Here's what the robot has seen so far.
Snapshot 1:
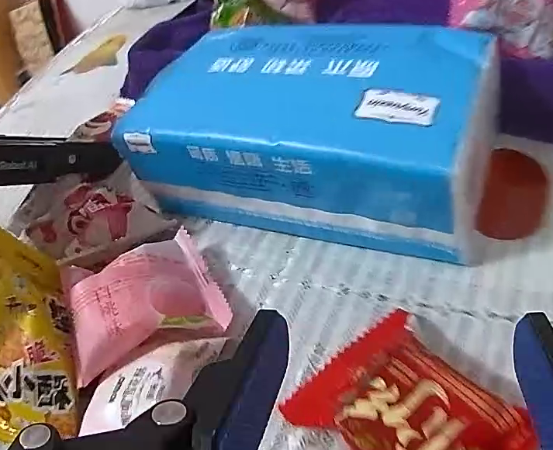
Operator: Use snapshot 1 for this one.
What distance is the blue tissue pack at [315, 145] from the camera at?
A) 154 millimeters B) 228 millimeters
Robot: A) 154 millimeters
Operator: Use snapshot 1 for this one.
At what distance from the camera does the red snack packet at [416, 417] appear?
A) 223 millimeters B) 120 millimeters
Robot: B) 120 millimeters
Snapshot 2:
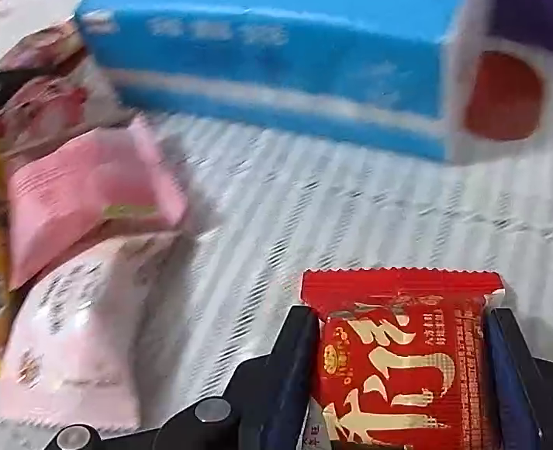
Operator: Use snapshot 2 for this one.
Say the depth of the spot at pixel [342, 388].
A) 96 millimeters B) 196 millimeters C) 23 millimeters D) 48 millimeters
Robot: A) 96 millimeters
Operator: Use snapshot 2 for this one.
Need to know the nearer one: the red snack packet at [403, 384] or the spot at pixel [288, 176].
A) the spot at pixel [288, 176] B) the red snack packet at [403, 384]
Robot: B) the red snack packet at [403, 384]
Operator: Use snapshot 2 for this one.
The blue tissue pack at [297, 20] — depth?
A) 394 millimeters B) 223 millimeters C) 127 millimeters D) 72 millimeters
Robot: C) 127 millimeters
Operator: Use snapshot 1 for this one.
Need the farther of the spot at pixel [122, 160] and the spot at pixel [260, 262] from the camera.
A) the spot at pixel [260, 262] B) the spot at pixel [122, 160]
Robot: B) the spot at pixel [122, 160]
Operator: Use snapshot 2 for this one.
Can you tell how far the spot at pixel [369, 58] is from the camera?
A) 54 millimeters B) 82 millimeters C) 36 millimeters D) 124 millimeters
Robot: D) 124 millimeters
